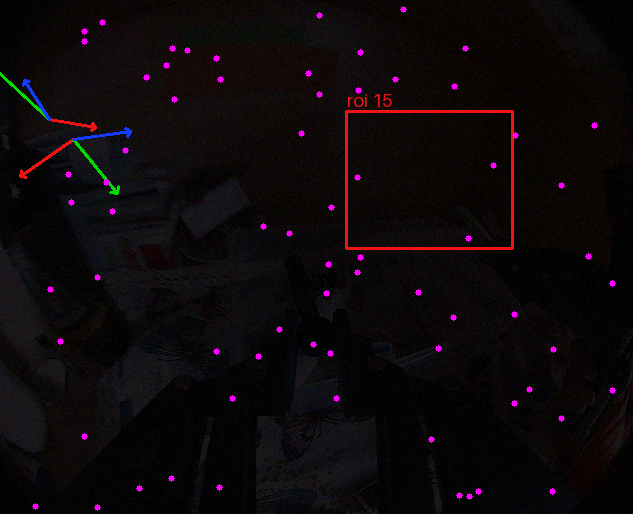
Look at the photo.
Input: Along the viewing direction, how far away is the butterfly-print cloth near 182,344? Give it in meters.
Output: 0.188 m
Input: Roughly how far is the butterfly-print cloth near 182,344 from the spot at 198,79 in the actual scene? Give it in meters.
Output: 0.281 m
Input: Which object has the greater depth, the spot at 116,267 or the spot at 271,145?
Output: the spot at 271,145
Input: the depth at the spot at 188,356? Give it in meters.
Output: 0.182 m
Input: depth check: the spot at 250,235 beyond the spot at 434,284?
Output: no
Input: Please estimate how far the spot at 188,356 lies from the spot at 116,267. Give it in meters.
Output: 0.117 m
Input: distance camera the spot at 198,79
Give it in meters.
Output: 0.197 m
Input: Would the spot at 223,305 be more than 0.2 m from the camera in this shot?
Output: yes
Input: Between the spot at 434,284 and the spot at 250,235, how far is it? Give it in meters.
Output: 0.238 m
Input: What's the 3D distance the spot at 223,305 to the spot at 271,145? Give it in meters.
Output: 0.202 m
